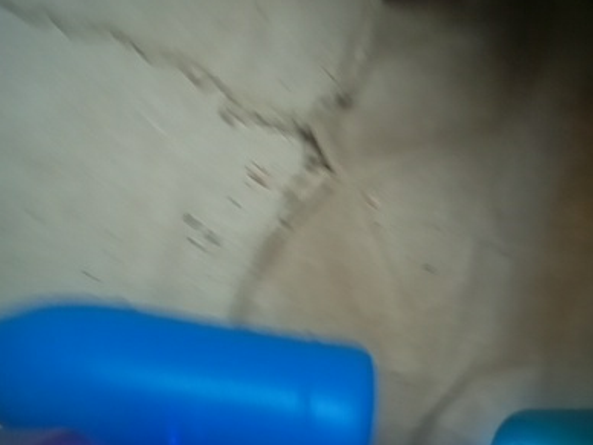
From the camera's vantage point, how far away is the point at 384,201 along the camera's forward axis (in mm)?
146

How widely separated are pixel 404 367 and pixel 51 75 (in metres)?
0.12

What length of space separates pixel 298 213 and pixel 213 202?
0.02 meters

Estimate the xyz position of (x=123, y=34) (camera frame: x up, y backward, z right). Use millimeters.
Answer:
(52, -141, -48)

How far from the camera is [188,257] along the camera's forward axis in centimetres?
13.2

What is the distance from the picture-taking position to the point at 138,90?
13.9 centimetres

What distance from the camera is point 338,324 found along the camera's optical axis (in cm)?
13.8

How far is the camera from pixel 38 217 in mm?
125

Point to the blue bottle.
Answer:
(145,390)

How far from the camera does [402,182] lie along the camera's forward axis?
0.15 m

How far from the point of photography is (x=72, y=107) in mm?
133

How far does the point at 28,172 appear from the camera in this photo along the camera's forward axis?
0.13 metres

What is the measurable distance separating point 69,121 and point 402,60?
0.320 ft

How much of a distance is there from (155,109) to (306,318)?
70 millimetres

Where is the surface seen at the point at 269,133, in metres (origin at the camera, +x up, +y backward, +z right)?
(0.025, -0.144, -0.007)
